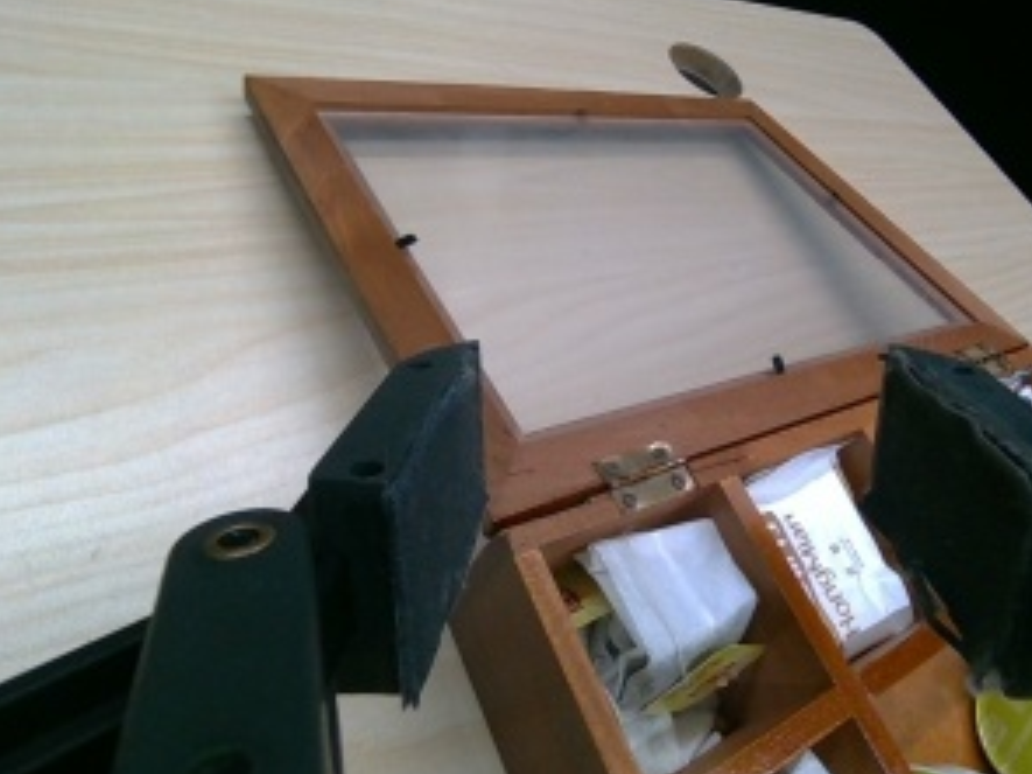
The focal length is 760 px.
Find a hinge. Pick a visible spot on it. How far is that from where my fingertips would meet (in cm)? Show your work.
Where the fingertips would meet: at (683, 414), depth ≈ 11.4 cm
Hinge: at (648, 478), depth ≈ 19.1 cm
Ahead = object depth - fingertip depth = 19.1 - 11.4 = 7.7 cm
Right of the fingertips ≈ -0.2 cm
Down from the fingertips ≈ 2.1 cm
Straight-line distance = √(ahead² + right² + down²) = √(7.7² + (-0.2)² + 2.1²) = 8.0 cm
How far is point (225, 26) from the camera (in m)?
0.291
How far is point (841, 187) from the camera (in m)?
0.371
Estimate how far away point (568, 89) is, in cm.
37.0
